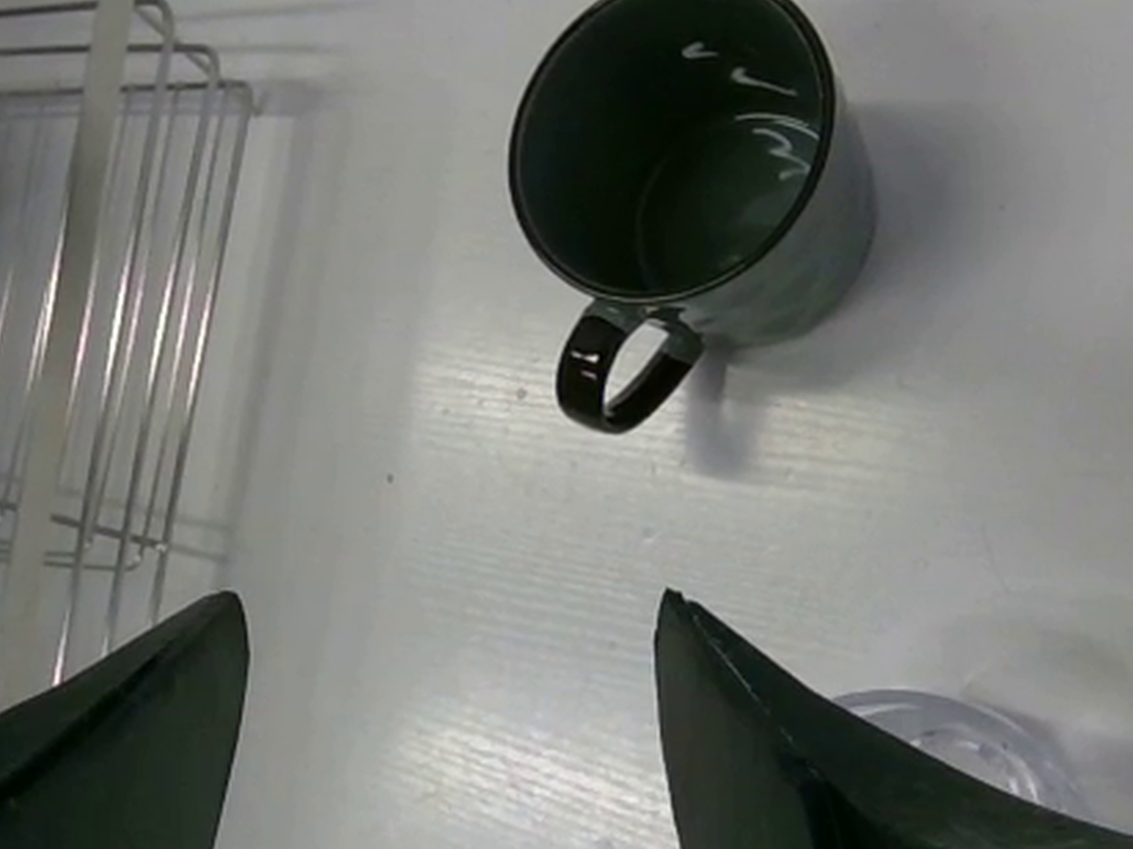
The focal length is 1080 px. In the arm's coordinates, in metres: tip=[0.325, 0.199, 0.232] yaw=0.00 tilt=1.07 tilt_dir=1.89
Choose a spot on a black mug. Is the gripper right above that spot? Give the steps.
Black mug: pixel (699, 152)
Where the gripper would land: (822, 618)
Offset right in the picture ≈ -0.033 m
Offset up in the picture ≈ 0.156 m
Picture right, in the arm's axes = (cos(yaw), sin(yaw)) = (cos(0.00), sin(0.00)) = (1.000, 0.000)
Picture up, in the arm's axes = (-sin(yaw), cos(yaw)) = (0.000, 1.000)
Move = offset right * picture right + offset up * picture up = -0.033 * (1.000, 0.000) + 0.156 * (0.000, 1.000) = (-0.033, 0.156) m
Target = tip + move = (0.325, 0.199) + (-0.033, 0.156) = (0.292, 0.355) m
Distance to move = sqrt((-0.033)^2 + 0.156^2) = 0.159 m
Lined up (within 0.02 m)? 0.159 >= 0.02, so no
